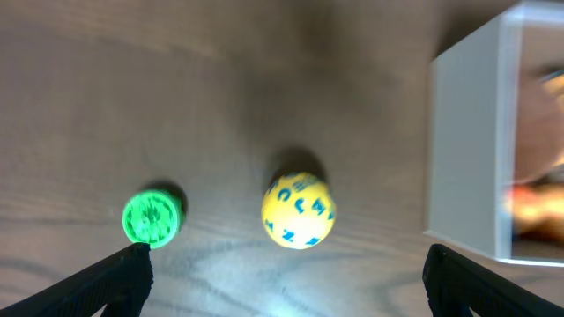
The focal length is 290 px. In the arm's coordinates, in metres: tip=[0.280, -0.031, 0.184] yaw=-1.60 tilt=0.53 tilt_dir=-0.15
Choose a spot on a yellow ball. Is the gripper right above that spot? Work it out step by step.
Yellow ball: pixel (298, 205)
Spot straight below the gripper: (270, 211)
Gap right in the image ≈ 0.022 m
Gap up in the image ≈ 0.006 m
Image right, in the arm's axes = (cos(yaw), sin(yaw)) = (cos(-1.60), sin(-1.60)) = (-0.029, -1.000)
Image up, in the arm's axes = (-sin(yaw), cos(yaw)) = (1.000, -0.029)
Move = gap right × image right + gap up × image up = 0.022 × (-0.029, -1.000) + 0.006 × (1.000, -0.029) = (0.005, -0.022) m
New position = tip + move = (0.280, -0.031) + (0.005, -0.022) = (0.285, -0.053) m
Length of the move = √(0.005² + (-0.022)²) = 0.023 m
Lined up (within 0.02 m)? 0.023 ≥ 0.02, so no
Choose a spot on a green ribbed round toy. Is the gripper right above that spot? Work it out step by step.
Green ribbed round toy: pixel (153, 217)
Spot straight below the gripper: (270, 211)
Gap right in the image ≈ -0.106 m
Gap up in the image ≈ -0.009 m
Image right, in the arm's axes = (cos(yaw), sin(yaw)) = (cos(-1.60), sin(-1.60)) = (-0.029, -1.000)
Image up, in the arm's axes = (-sin(yaw), cos(yaw)) = (1.000, -0.029)
Move = gap right × image right + gap up × image up = -0.106 × (-0.029, -1.000) + (-0.009) × (1.000, -0.029) = (-0.006, 0.106) m
New position = tip + move = (0.280, -0.031) + (-0.006, 0.106) = (0.274, 0.075) m
Length of the move = √((-0.006)² + 0.106²) = 0.106 m
Lined up (within 0.02 m)? 0.106 ≥ 0.02, so no
